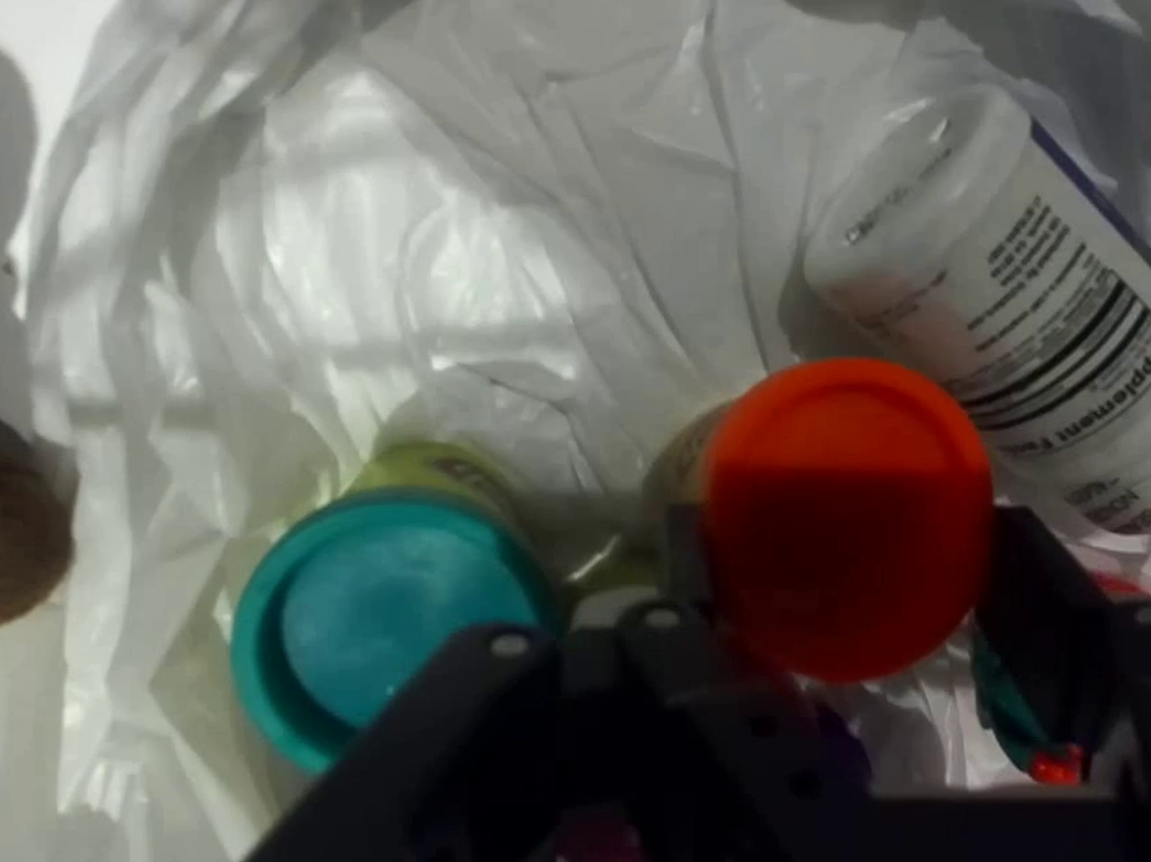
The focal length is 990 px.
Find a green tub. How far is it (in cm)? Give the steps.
Position in the image: (380, 614)
Opposite edges: (234, 678), (512, 520)
Span in the image = sqrt((512 - 234)^2 + (678 - 520)^2) = 320 px
True span: about 4.9 cm
Distance = focal length * true span / span in the image = 990 * 4.9 / 320 = 15.2 cm
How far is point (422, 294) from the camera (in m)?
0.19
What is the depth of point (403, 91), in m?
0.18
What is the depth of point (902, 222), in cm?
16.1
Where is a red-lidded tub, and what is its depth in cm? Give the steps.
Position in the image: (847, 479)
Opposite edges: (846, 358), (846, 683)
Span in the image = 683 - 358 = 325 px
True span: about 5.1 cm
Distance = focal length * true span / span in the image = 990 * 5.1 / 325 = 15.5 cm
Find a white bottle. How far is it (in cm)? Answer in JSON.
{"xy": [1031, 316], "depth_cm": 16.2}
